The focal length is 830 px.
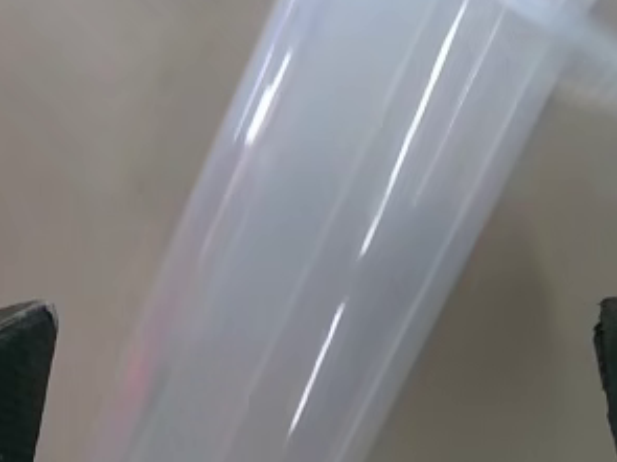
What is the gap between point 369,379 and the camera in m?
0.108

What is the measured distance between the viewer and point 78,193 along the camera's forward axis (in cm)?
14.8

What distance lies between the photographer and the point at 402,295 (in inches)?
4.29

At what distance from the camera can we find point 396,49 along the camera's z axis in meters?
0.105

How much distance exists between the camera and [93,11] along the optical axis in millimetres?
151

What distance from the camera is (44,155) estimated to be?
0.151 metres

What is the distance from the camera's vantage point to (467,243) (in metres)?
0.112
